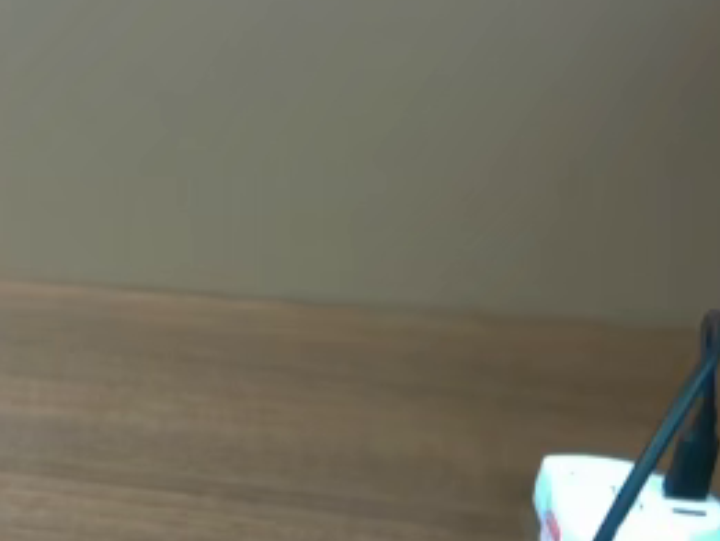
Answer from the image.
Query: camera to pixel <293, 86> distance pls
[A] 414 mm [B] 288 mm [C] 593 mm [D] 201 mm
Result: [C] 593 mm
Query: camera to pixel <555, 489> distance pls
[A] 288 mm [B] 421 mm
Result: [B] 421 mm
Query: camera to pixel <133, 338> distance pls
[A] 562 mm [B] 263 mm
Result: [A] 562 mm
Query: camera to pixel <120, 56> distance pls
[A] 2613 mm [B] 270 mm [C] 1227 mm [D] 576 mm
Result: [D] 576 mm
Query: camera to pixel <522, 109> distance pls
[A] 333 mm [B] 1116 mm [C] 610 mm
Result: [C] 610 mm
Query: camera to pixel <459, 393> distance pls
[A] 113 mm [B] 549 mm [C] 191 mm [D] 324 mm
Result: [B] 549 mm
